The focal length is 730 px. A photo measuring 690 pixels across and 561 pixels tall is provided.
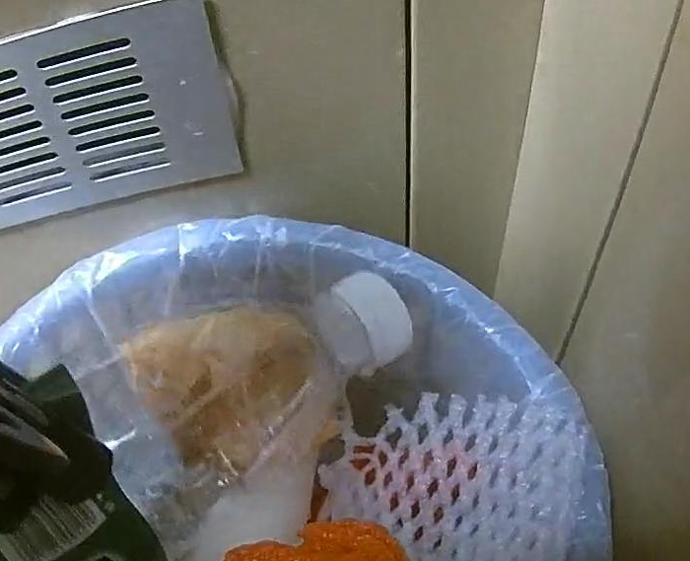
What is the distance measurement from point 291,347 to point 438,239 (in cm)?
8.2

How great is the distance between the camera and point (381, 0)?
0.707 feet

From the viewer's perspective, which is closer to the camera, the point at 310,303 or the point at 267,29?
the point at 267,29

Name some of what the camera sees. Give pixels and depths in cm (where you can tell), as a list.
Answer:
- metal vent grille [1, 127]: 22.5 cm
- white lattice bin [564, 394]: 23.0 cm
- crushed clear plastic bottle [228, 435]

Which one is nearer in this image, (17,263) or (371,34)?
(371,34)

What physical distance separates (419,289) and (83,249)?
0.13 m

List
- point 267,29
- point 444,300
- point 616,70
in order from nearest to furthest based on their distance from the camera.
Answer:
1. point 616,70
2. point 267,29
3. point 444,300

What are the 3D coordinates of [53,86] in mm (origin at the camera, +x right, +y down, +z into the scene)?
(-90, -65, 217)

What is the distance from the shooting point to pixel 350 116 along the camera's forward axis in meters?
0.25

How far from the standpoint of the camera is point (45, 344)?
267mm

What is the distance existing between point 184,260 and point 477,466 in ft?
0.44

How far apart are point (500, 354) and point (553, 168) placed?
0.07 m

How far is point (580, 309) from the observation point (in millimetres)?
243

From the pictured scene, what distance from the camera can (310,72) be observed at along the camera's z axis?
234 mm

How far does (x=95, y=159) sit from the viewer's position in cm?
24.7

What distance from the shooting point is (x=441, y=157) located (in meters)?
0.27

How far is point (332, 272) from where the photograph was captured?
277mm

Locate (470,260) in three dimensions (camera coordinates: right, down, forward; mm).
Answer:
(56, -10, 328)
